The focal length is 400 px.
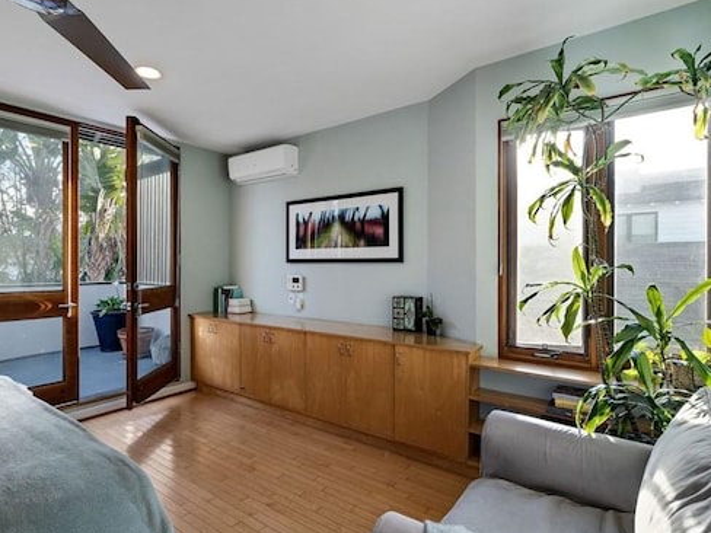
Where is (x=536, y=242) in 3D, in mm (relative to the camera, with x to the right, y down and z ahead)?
(1114, -145, 2526)

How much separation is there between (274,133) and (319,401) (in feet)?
8.18

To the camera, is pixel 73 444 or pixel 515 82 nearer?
pixel 73 444

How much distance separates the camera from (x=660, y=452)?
1211mm

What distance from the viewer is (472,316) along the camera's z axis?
2.69 metres

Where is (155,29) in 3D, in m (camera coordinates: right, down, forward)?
(-1.06, -1.25, 2.09)

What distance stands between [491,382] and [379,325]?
1.04m

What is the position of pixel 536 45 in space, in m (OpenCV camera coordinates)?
(1.03, -1.26, 2.38)

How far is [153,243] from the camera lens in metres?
3.44

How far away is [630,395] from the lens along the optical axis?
1653mm

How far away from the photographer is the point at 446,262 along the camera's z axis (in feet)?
9.50

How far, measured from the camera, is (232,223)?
14.7ft

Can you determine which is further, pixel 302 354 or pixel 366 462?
pixel 302 354

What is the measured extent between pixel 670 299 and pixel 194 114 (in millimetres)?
3495

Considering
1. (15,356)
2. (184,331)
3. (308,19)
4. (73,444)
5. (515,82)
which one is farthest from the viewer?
(184,331)

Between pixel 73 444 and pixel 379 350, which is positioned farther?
pixel 379 350

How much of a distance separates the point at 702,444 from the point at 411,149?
2.58m

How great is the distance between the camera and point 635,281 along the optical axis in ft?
7.38

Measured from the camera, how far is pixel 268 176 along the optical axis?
4004 mm

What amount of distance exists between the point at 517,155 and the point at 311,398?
7.52 feet

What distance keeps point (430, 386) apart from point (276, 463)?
1.14 m

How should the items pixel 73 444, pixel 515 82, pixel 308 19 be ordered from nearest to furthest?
pixel 73 444
pixel 308 19
pixel 515 82

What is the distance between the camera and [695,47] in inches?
79.8
